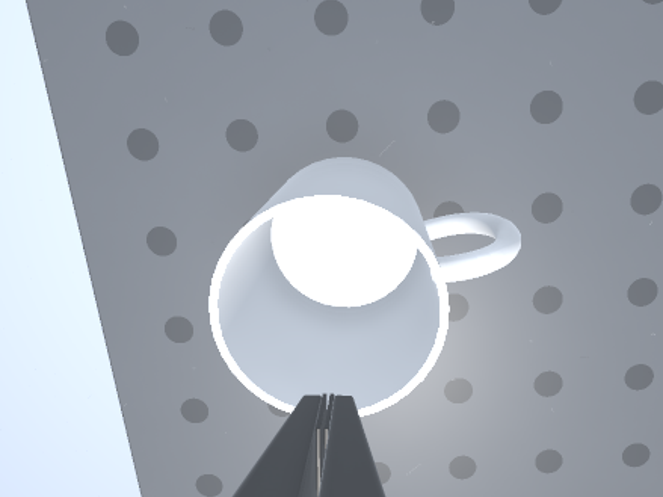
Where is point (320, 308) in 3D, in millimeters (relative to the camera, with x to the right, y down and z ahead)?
(-5, 32, 312)

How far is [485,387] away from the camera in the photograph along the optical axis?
1.087 feet

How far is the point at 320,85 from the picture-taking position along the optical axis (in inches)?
11.60

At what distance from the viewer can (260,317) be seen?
10.08 inches

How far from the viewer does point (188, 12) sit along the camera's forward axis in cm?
29.1

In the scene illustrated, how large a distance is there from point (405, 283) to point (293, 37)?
5.31 inches

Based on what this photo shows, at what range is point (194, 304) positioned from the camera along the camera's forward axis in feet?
1.084

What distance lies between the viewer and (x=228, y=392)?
343 millimetres

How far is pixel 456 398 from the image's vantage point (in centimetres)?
33.4

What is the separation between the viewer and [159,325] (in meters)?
0.335

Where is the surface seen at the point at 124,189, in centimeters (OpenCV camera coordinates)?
(-10.8, -3.1, 31.6)

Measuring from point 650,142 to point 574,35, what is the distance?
0.220ft

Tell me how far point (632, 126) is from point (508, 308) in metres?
0.114

